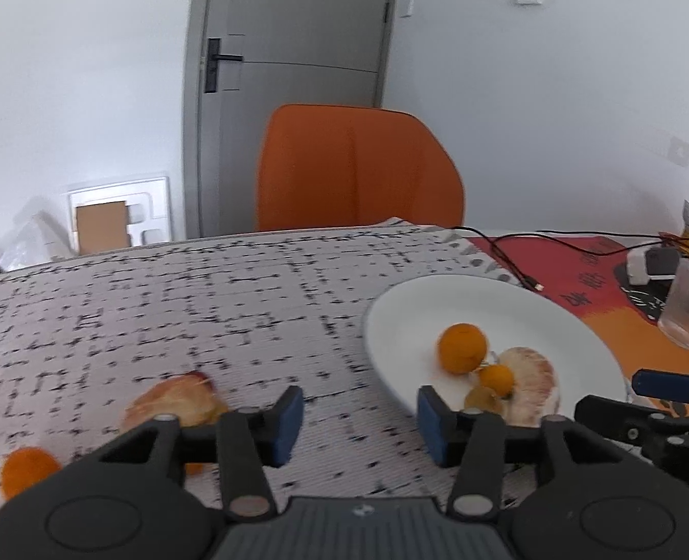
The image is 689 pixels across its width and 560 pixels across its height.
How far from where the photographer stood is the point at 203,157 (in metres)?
1.471

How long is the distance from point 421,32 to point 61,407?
161.7 cm

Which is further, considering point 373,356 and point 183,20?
point 183,20

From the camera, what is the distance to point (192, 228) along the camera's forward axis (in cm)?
158.9

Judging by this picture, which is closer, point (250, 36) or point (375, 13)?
point (250, 36)

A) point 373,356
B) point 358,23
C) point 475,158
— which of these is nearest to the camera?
point 373,356

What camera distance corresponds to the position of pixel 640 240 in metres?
0.654

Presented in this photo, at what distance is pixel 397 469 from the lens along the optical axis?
7.80 inches

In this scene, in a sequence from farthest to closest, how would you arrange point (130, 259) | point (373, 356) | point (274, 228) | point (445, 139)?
point (445, 139)
point (274, 228)
point (130, 259)
point (373, 356)

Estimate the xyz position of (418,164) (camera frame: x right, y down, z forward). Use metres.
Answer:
(0.162, -0.258, 0.810)

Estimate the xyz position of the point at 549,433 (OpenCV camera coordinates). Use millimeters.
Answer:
(51, 38, 79)

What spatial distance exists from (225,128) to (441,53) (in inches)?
35.69

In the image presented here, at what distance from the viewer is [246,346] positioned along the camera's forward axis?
0.908ft

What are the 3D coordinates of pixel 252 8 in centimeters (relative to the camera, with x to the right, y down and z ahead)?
(-38.6, -111.2, 123.2)

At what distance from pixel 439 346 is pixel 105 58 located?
1.622 metres

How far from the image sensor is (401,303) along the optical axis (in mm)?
301

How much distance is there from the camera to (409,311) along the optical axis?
30.2 centimetres

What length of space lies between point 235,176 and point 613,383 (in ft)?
5.202

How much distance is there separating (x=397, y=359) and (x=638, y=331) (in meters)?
0.349

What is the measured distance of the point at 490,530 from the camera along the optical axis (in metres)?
0.048

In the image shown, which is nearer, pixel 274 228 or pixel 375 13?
pixel 274 228

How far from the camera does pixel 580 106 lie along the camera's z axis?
742 millimetres

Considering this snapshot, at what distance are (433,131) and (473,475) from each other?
4.709 ft
